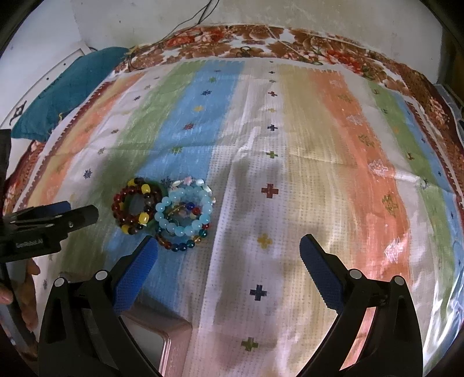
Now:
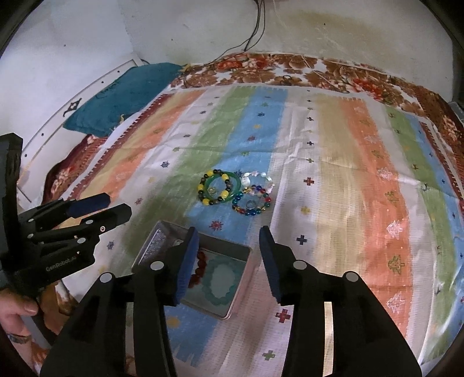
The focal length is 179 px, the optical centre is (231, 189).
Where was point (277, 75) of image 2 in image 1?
[233, 47]
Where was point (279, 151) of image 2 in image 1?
[224, 143]
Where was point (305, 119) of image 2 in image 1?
[265, 95]
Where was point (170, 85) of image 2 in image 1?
[114, 72]
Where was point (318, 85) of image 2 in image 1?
[284, 56]
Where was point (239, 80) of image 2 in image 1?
[188, 56]
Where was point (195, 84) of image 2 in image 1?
[140, 67]
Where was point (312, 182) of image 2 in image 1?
[275, 191]
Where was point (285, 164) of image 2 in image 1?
[233, 163]
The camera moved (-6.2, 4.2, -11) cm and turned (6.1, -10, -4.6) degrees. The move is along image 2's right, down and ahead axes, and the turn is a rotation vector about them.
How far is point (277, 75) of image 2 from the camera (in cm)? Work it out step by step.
Match in image 1: (233, 47)
Lens distortion: too large to triangulate
Estimated depth ≈ 64.5 cm
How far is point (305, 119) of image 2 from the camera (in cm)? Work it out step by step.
Match in image 1: (265, 95)
Lens distortion: too large to triangulate
Estimated depth ≈ 42.7 cm
